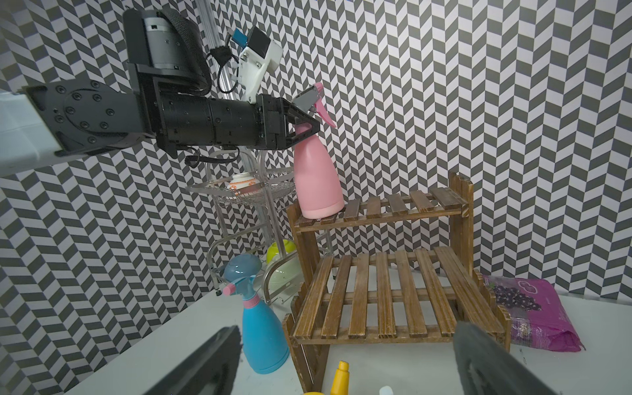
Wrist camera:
Q1. How far in front of the end effector tip, along its axis, is the pink spray bottle located at (316,178)?
A1. 29.0 centimeters.

Q2. Distance, please: fingertips to the brown shelf rack located at (382,297).
A2. 28.4 centimeters.

Q3. Does the ray from the fingers go within 3 centimeters of the pink spray bottle located at (316,178)? (yes/no)
A3. No.

